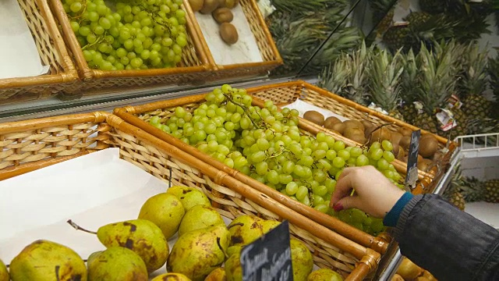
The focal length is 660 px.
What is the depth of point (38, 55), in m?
1.188
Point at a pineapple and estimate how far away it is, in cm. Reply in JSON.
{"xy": [434, 83], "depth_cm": 202.9}
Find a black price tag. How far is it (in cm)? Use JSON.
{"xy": [412, 161], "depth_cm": 107.1}
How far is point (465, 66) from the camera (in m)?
2.173
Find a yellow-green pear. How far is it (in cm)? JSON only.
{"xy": [137, 240], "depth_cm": 83.0}
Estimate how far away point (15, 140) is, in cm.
102.3
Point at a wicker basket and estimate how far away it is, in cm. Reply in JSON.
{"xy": [278, 197], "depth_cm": 97.8}
